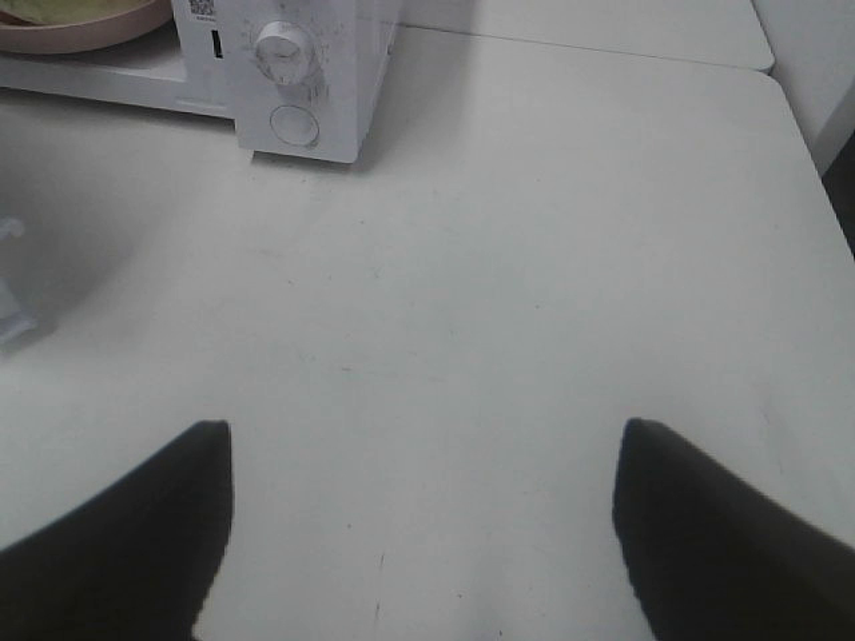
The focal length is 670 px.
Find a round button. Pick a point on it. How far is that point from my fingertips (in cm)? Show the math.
Where the fingertips would meet: pixel (428, 468), depth ≈ 12.0 cm
Round button: pixel (295, 126), depth ≈ 49.5 cm
Forward = object depth - fingertip depth = 49.5 - 12.0 = 37.5 cm
Right of the fingertips ≈ -9.8 cm
Down from the fingertips ≈ -15.6 cm
Straight-line distance = √(forward² + right² + down²) = √(37.5² + (-9.8)² + (-15.6)²) = 41.8 cm
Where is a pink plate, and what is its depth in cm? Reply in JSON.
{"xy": [104, 32], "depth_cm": 51.2}
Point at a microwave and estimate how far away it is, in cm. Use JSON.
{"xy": [291, 70], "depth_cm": 44.1}
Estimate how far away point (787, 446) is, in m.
0.41
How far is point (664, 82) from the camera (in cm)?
65.7
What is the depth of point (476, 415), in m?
0.40
